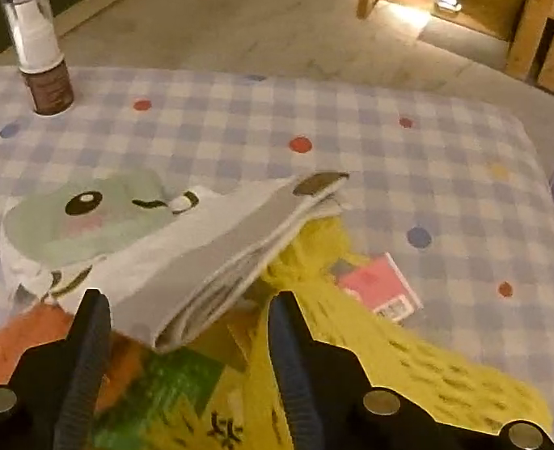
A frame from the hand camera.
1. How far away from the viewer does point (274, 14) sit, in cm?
125.5 centimeters
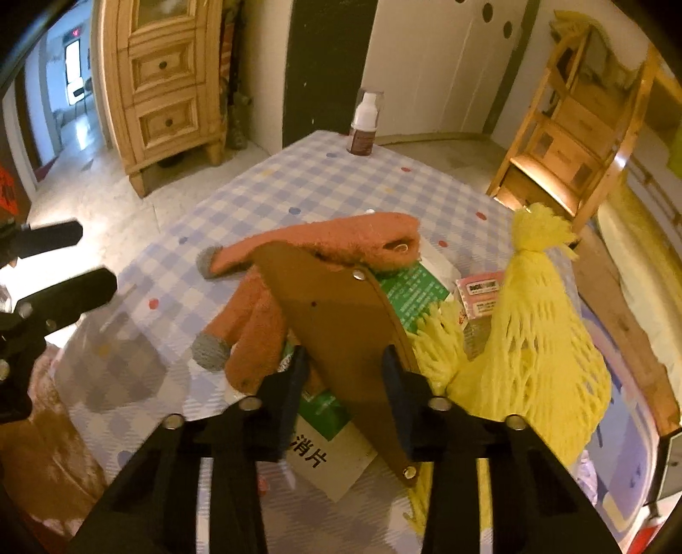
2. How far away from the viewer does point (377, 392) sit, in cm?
11.3 centimeters
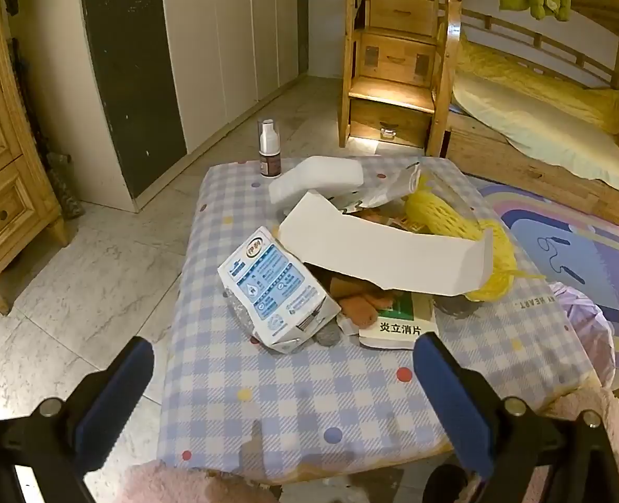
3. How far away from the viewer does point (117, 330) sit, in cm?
76.1 centimeters
